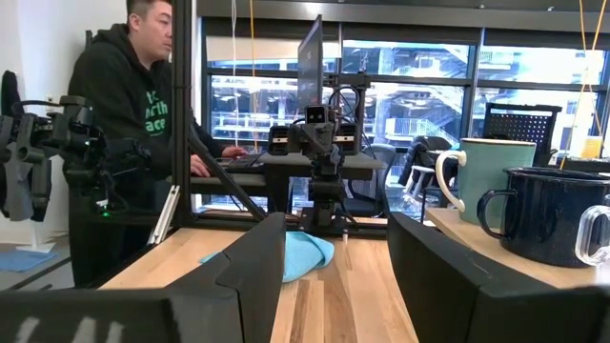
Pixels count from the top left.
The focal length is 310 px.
Q1. What is the projected distance from the fingertips to the black mug seen at <551, 194> along the approach direction?
A1. Looks like 18.1 cm.

Q2. Give the along-axis distance from the fingertip plane to the handle seen at <450, 152>.
A2. The handle seen at <450, 152> is 33.7 cm ahead.

Q3. how much to nudge the hand left or right for the black mug seen at <551, 194>
A3. Close to 22.8 cm right.

Q4. If you want to line up with the handle seen at <450, 152>, is it a left or a right move?
A4. Pretty sure it's right.

